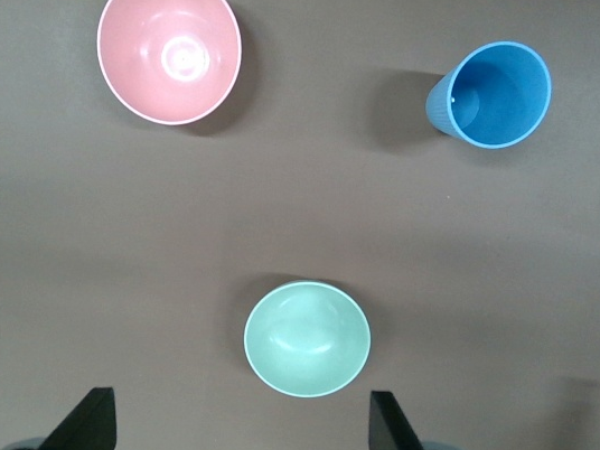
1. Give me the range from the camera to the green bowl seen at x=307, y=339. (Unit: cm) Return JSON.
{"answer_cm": 51.5}
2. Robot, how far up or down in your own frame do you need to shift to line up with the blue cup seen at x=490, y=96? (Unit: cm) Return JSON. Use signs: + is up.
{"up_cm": 17.2}
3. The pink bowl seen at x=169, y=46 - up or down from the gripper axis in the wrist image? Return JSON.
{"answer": "up"}
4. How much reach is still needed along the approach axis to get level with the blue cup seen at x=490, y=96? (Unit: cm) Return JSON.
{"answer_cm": 27.9}
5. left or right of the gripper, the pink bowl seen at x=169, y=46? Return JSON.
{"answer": "left"}
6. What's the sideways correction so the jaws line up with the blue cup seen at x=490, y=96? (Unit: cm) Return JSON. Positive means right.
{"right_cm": 22.6}
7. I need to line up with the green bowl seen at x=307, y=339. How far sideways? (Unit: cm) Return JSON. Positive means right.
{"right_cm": 5.3}
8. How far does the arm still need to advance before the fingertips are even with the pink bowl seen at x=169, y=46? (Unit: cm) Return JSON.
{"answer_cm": 30.6}
